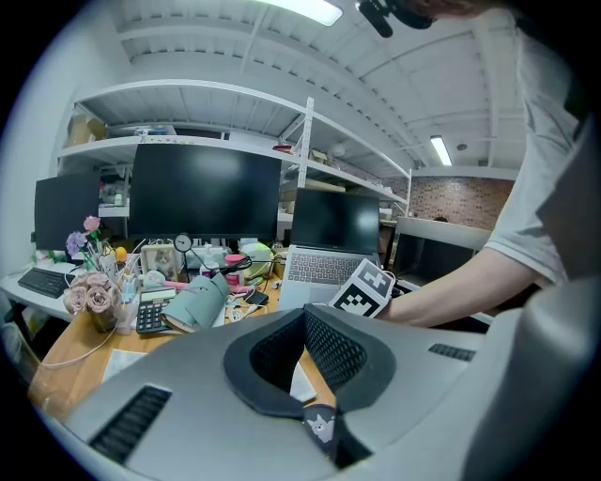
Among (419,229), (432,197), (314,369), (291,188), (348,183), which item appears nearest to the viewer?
(314,369)

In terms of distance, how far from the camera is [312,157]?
105.5cm

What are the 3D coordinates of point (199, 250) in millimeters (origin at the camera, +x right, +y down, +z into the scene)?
(-387, 44, 460)

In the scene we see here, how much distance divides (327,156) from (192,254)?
4.837 ft

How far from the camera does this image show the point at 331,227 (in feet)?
1.758

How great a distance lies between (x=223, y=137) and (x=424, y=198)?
16.336 feet

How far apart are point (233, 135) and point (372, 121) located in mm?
2767

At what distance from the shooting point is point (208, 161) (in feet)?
1.425

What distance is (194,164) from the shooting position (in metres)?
0.412

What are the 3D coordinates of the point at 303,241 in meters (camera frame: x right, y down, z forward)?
(0.003, 0.012, 0.537)

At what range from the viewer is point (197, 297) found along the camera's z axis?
26.9 cm

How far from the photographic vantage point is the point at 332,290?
0.426 meters

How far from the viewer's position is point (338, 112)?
1.651 meters

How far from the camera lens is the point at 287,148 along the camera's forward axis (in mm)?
878

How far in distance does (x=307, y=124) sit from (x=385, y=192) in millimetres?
1156

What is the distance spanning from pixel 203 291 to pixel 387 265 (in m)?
0.782

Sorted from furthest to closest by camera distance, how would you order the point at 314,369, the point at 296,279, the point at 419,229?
the point at 419,229 > the point at 296,279 > the point at 314,369

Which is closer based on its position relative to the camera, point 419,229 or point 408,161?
point 419,229

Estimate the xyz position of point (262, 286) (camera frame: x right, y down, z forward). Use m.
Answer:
(-0.160, 0.188, 0.531)

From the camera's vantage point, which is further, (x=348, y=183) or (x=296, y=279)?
(x=348, y=183)

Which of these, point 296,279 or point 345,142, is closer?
point 296,279

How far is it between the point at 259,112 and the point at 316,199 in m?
0.995

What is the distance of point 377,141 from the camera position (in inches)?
84.94
